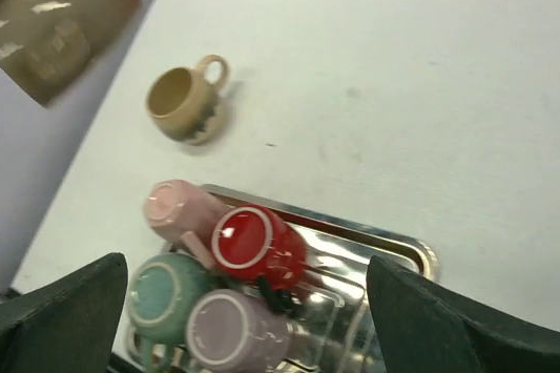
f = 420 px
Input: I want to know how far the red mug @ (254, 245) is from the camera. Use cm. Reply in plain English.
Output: The red mug @ (254, 245) is at a depth of 43.2 cm.
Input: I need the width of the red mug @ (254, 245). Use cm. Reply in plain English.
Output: To grasp the red mug @ (254, 245), the gripper must open about 7.8 cm.
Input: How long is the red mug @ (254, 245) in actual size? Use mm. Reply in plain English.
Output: Lengthwise, the red mug @ (254, 245) comes in at around 111 mm.
